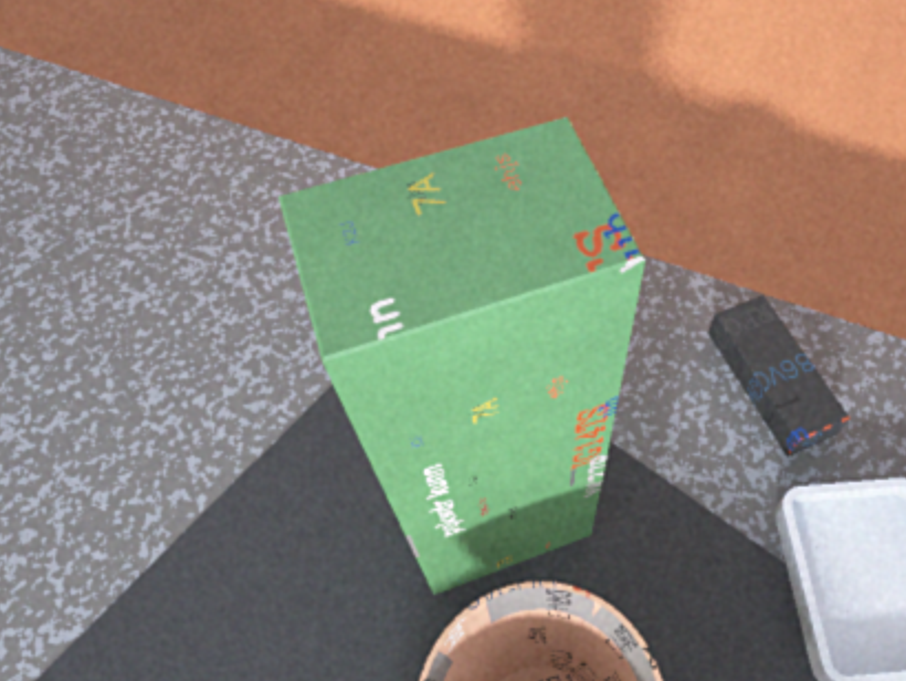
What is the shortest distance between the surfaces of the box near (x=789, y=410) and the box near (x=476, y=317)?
approx. 11.1 cm
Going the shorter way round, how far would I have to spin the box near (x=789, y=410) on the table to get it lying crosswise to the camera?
approx. 69 degrees
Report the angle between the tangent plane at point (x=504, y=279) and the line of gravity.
approx. 90 degrees
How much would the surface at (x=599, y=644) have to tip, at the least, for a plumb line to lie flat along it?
approx. 8 degrees
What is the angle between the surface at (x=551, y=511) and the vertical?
approx. 0 degrees
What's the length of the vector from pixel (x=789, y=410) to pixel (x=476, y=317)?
approx. 27.4 cm
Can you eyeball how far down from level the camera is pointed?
approx. 60 degrees
